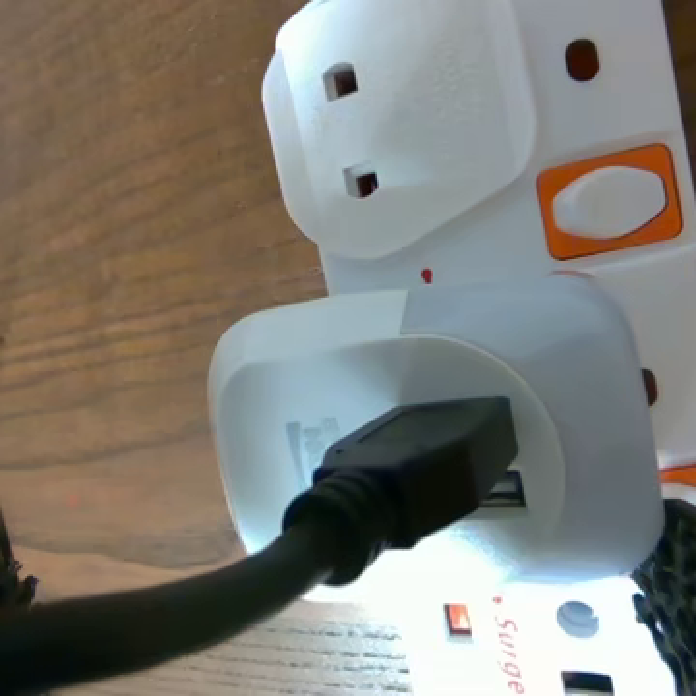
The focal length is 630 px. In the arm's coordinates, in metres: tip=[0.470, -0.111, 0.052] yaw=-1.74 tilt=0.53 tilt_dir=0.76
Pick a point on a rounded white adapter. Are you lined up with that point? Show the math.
Rounded white adapter: pixel (596, 426)
Spot straight below the gripper: (414, 462)
Offset right in the picture: about 0.038 m
Offset up in the picture: about 0.026 m
Picture right, in the arm's axes = (cos(yaw), sin(yaw)) = (cos(-1.74), sin(-1.74)) = (-0.168, -0.986)
Picture up, in the arm's axes = (-sin(yaw), cos(yaw)) = (0.986, -0.168)
Move = offset right * picture right + offset up * picture up = 0.038 * (-0.168, -0.986) + 0.026 * (0.986, -0.168) = (0.019, -0.042) m
Goal = tip + move = (0.470, -0.111) + (0.019, -0.042) = (0.489, -0.153) m
Length of the move = sqrt(0.019^2 + (-0.042)^2) = 0.046 m
Lined up (within 0.02 m)? 0.046 >= 0.02, so no
